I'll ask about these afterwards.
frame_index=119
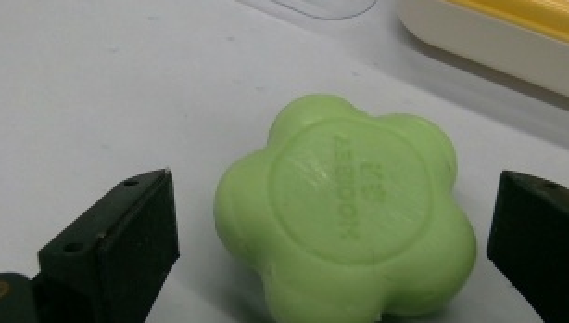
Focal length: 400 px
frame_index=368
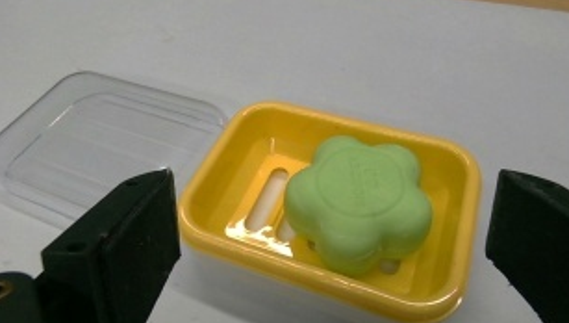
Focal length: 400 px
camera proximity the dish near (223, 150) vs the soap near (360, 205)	the soap
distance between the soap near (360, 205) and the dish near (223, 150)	8cm
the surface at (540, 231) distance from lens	8cm
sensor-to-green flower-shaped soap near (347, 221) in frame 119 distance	9cm
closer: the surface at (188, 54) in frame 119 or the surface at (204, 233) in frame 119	the surface at (204, 233) in frame 119
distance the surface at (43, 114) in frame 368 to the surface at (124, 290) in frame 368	27cm
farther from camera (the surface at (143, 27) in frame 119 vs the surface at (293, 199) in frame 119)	the surface at (143, 27) in frame 119
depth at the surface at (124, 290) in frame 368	7cm
